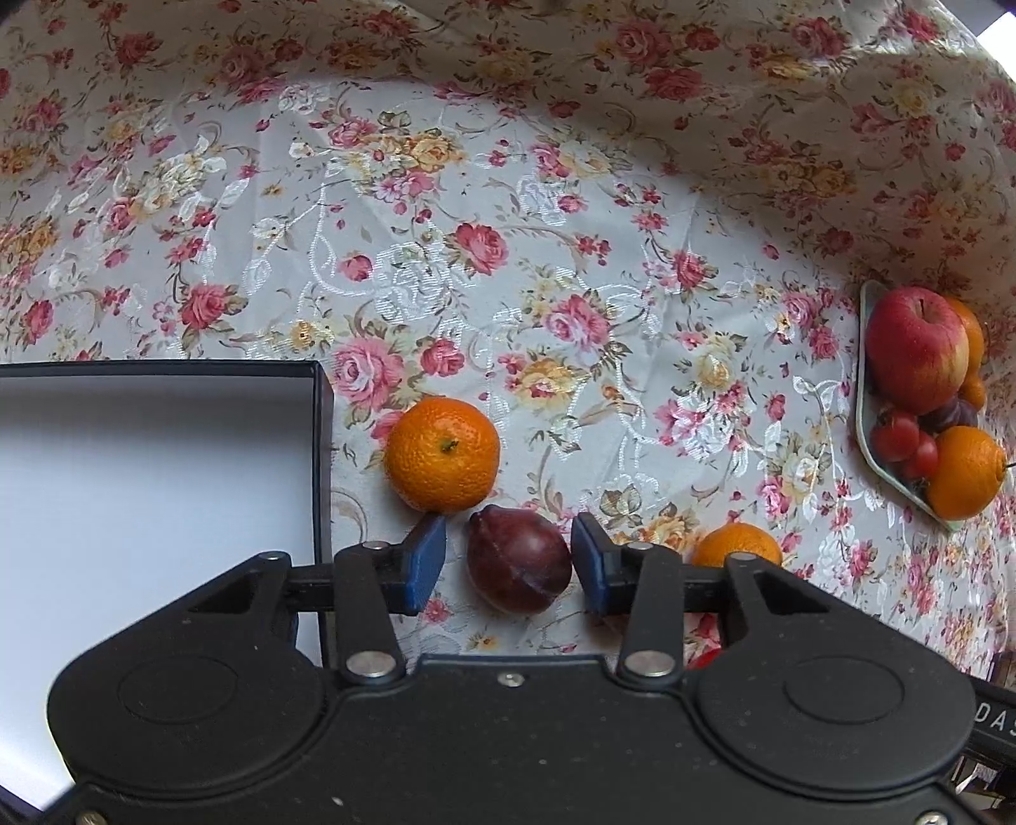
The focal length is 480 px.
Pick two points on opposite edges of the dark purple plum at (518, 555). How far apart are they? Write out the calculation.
True size ≈ 3.5 cm
Opposite edges: (516, 614), (521, 508)
Size in pixels = √((521 − 516)² + (614 − 508)²) = 106 px
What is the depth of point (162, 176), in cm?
17.7
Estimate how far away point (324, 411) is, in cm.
14.4
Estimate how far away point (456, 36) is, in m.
0.202
